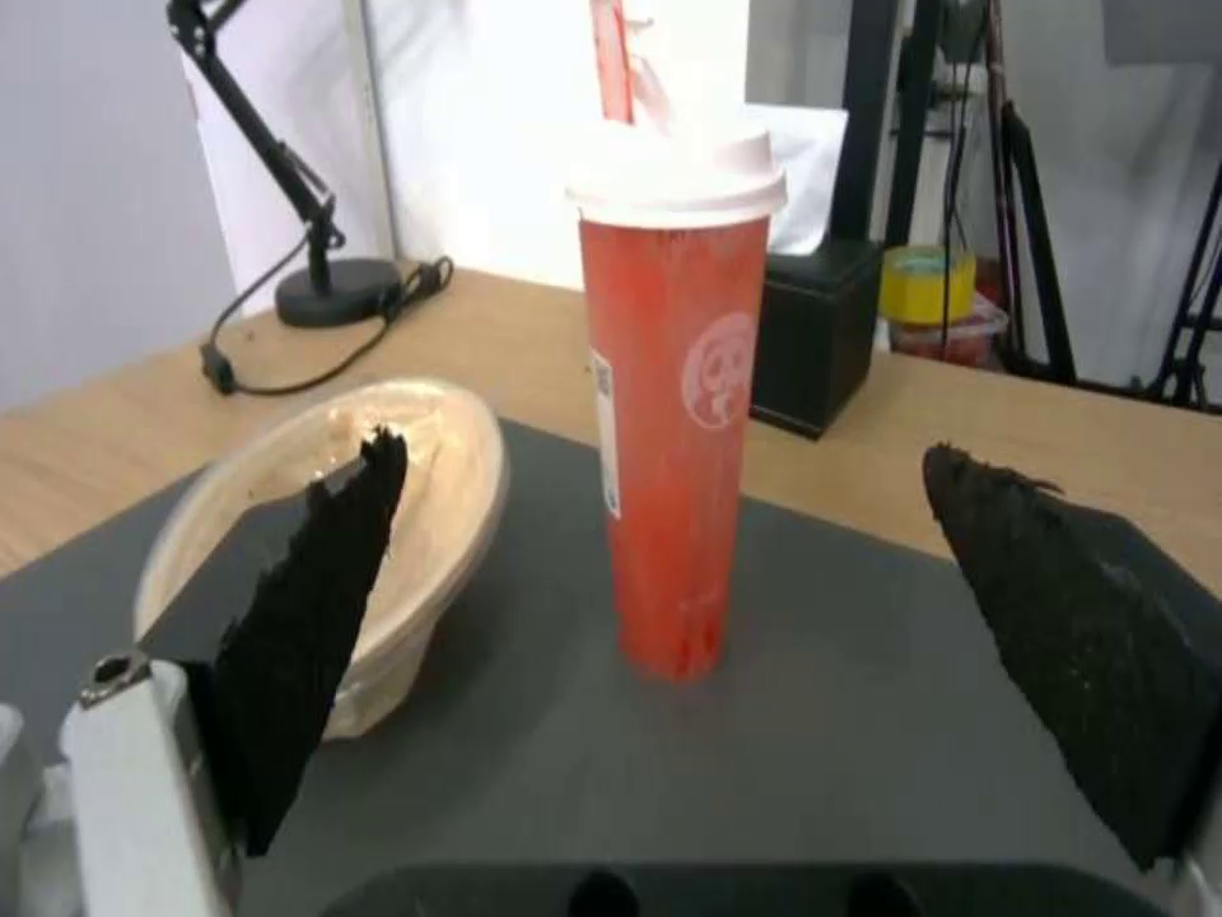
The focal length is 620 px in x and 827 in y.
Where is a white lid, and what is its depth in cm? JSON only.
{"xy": [698, 176], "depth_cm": 21.5}
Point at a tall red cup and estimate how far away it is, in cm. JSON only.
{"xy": [672, 291], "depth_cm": 22.3}
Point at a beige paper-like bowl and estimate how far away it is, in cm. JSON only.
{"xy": [452, 466], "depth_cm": 37.1}
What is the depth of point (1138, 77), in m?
2.11
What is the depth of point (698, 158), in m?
0.22
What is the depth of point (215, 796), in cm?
7.0
